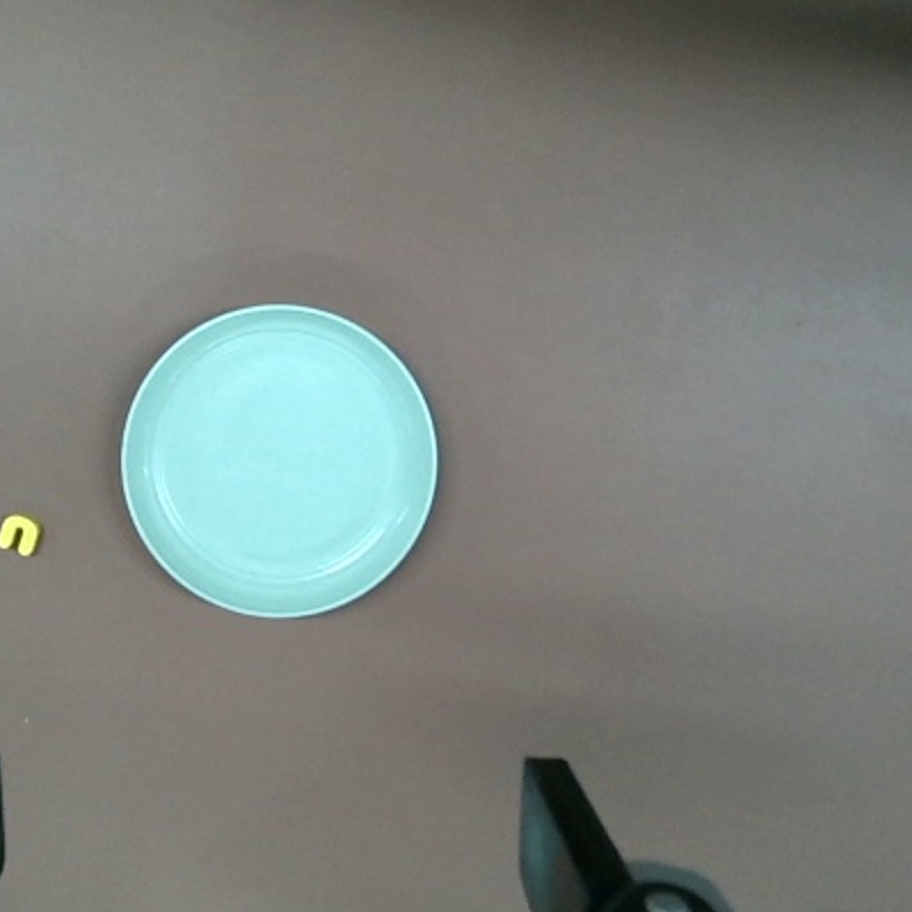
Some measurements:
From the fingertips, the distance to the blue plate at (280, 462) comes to 16.5 in.
